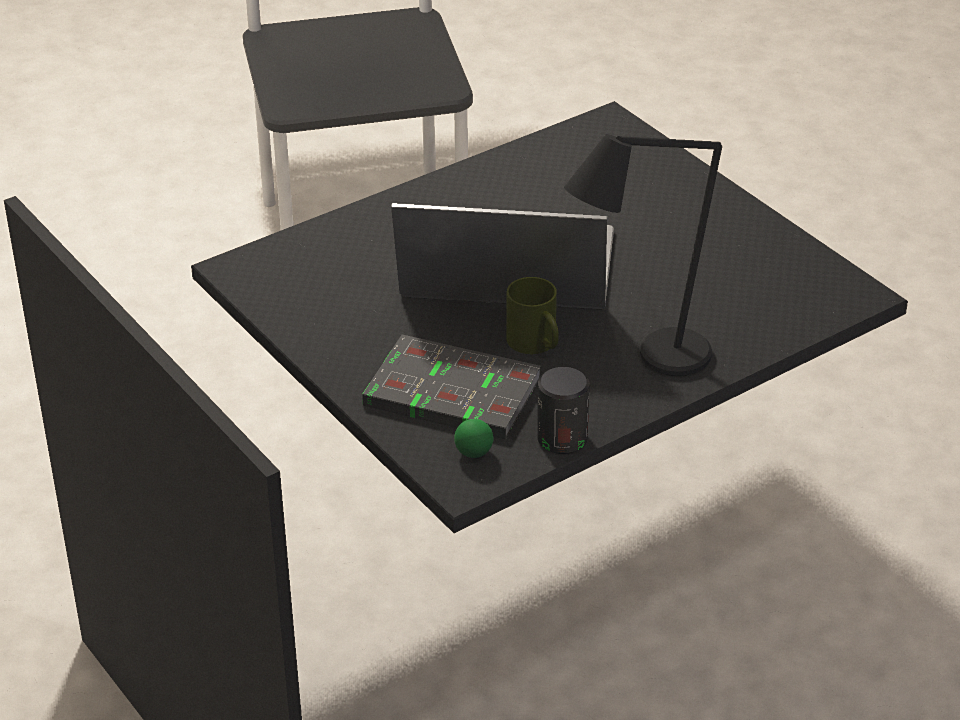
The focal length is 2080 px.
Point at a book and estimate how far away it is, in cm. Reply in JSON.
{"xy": [451, 385], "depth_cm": 312.0}
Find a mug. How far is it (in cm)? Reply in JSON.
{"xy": [531, 315], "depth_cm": 316.8}
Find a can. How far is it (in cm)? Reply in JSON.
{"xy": [563, 410], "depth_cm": 297.2}
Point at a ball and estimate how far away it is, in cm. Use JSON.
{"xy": [473, 438], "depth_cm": 298.5}
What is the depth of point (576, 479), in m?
4.055
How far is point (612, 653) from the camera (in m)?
3.689
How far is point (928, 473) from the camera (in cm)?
406.2
